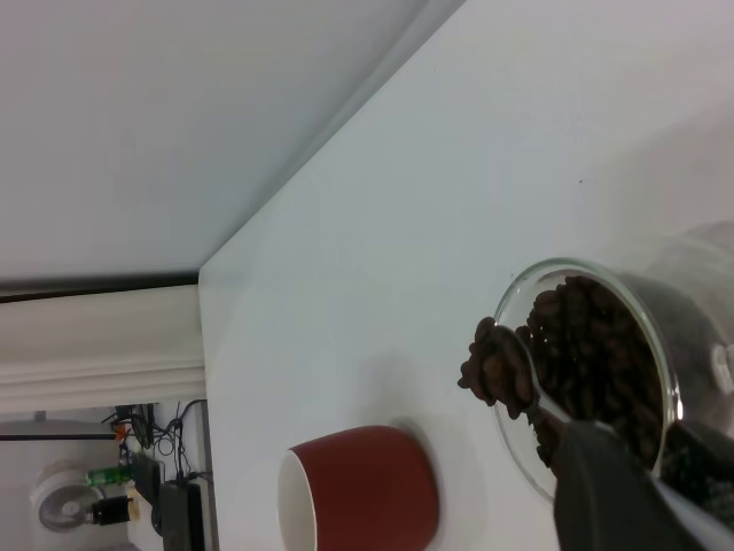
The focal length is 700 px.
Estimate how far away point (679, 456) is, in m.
0.120
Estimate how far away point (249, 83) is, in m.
0.505
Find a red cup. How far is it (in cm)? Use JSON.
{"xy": [358, 490], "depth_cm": 41.5}
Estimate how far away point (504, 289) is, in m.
0.380
